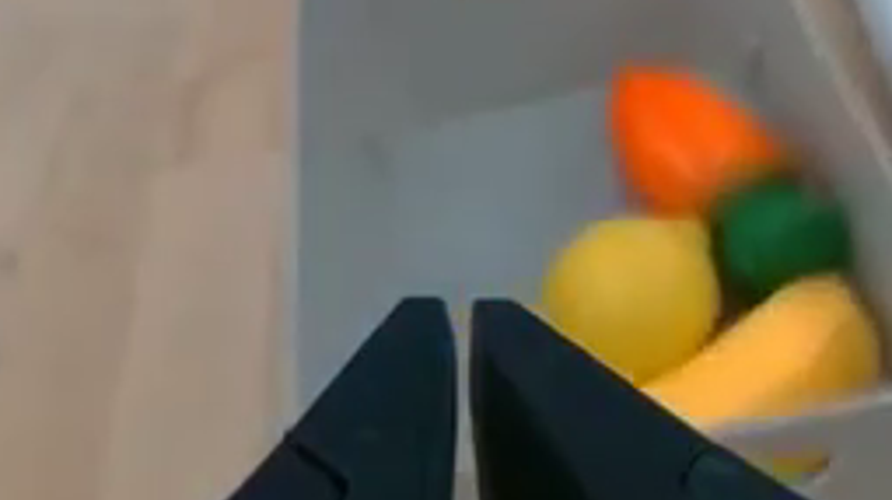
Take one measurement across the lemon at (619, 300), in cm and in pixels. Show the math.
True span ≈ 4.3 cm
Edge pixels: (543, 300), (718, 300)
Apparent span = 718 − 543 = 175 px
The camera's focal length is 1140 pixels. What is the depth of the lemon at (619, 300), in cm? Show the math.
Depth = focal length × true span ÷ apparent span = 1140 × 4.3 ÷ 175 = 28.0 cm
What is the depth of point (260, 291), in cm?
36.0
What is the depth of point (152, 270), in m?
0.377
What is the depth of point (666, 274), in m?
0.277
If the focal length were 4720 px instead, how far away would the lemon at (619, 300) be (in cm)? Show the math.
Depth = focal length × true span ÷ apparent span = 4720 × 4.3 ÷ 175 = 116.0 cm
